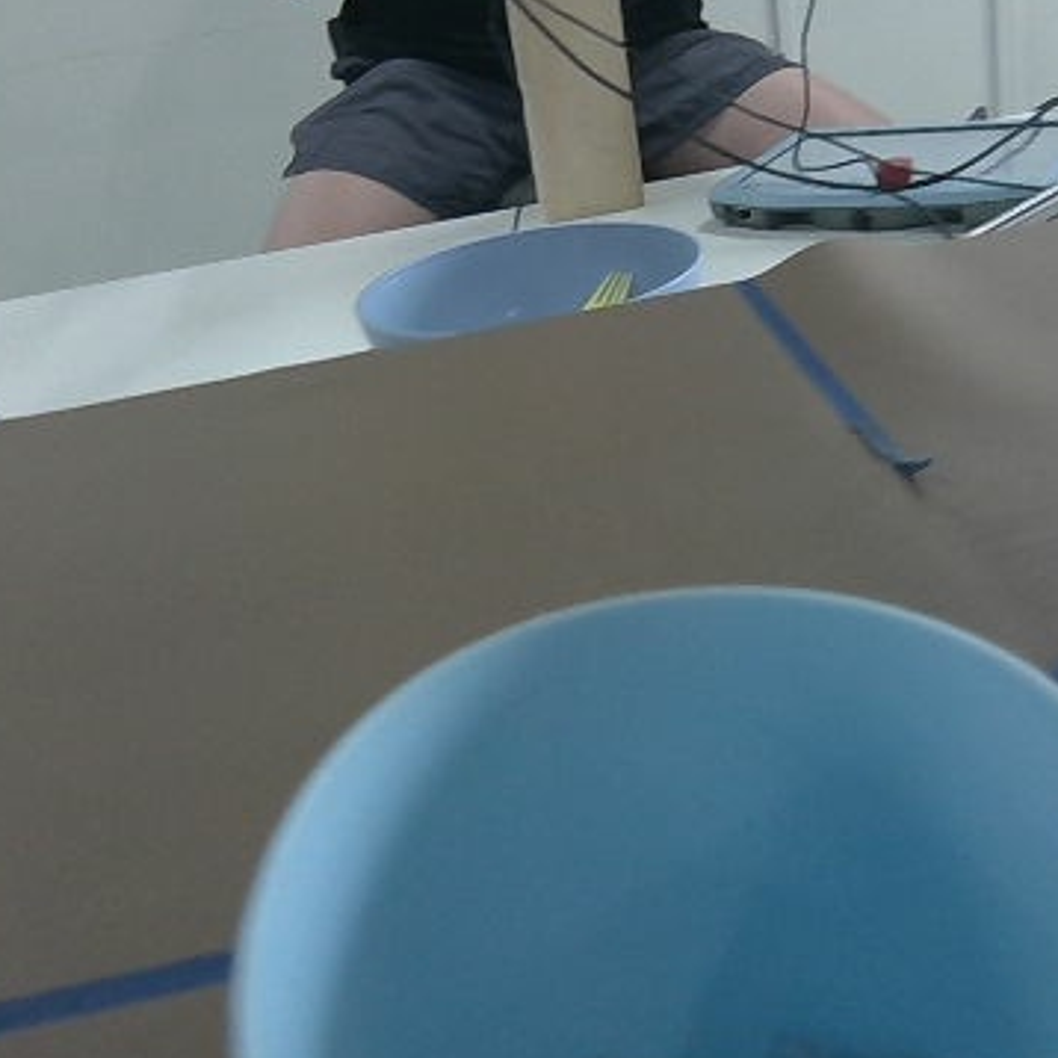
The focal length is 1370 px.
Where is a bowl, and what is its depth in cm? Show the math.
Position in the image: (524, 276)
Edge pixels: (360, 309), (696, 242)
Apparent size = √((696 − 360)² + (309 − 242)²) = 343 px
Actual size ≈ 19.5 cm
Distance from the camera = focal length × actual size ÷ apparent size = 1370 × 19.5 ÷ 343 = 77.9 cm
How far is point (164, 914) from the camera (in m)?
0.308
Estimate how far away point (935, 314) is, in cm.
59.8
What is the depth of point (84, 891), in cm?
31.9
